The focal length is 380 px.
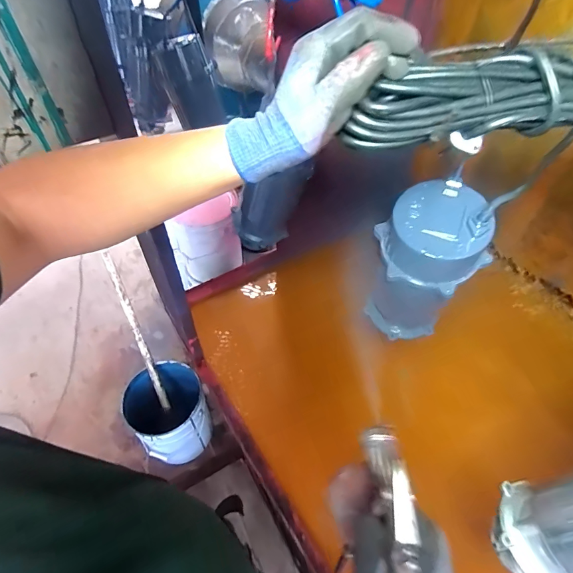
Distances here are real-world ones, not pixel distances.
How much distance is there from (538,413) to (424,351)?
350mm

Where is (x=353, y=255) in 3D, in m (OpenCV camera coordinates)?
(0.245, -0.112, 1.363)

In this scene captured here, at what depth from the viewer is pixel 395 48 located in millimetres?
296

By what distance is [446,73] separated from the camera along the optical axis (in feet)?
1.065

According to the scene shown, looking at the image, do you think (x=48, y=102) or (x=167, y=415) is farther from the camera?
(x=167, y=415)

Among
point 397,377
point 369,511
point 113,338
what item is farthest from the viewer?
point 113,338

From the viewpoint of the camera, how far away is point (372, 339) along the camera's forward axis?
50.71 inches

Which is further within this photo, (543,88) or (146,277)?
(146,277)

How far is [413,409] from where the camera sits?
3.931 ft

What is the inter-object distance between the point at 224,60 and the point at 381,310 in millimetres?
2341

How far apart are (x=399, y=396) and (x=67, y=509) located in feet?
3.657

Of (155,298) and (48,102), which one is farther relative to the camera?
(155,298)

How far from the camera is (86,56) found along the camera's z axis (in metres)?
0.562

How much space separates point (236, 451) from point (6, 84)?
1352 mm

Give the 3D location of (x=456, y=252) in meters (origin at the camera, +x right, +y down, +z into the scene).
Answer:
(0.223, -0.045, 0.493)

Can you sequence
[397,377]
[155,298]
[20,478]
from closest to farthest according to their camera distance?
[20,478]
[397,377]
[155,298]

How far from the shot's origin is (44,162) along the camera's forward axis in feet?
1.133

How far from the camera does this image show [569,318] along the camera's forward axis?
4.543 ft

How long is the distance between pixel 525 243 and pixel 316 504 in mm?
1115

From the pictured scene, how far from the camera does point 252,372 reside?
128.1 cm

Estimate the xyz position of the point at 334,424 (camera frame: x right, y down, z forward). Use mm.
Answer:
(140, 406, 1106)

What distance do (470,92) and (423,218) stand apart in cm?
21.4

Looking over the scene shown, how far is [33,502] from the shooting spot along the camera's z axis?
24.7 cm
